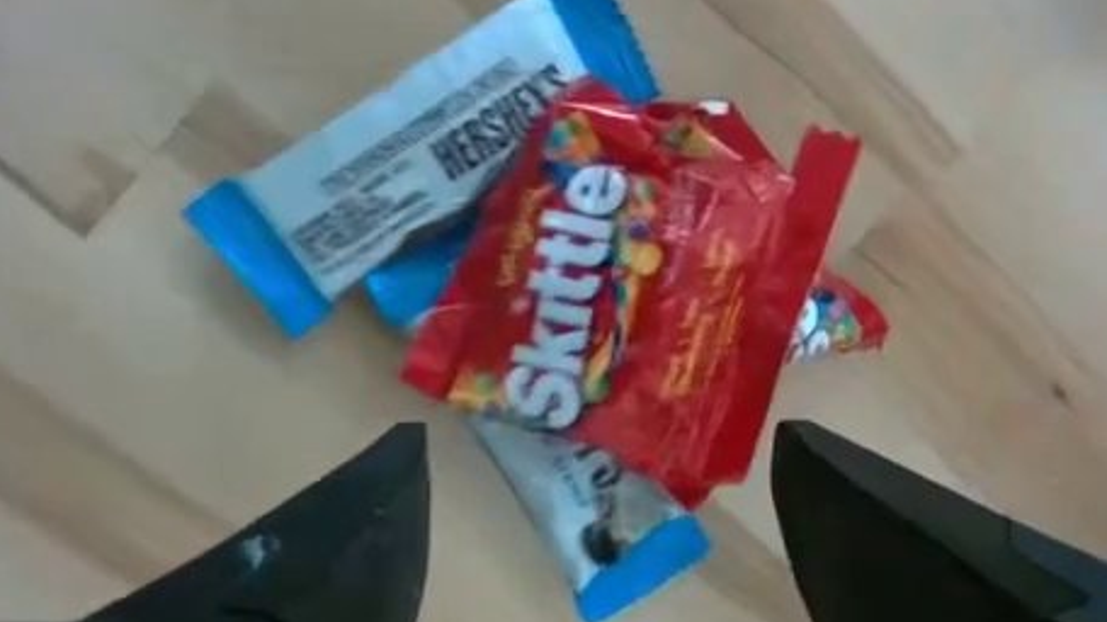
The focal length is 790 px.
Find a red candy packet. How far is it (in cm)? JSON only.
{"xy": [605, 334], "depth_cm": 14.8}
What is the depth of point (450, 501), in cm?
18.1
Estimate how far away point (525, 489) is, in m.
0.171
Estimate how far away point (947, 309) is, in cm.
18.9
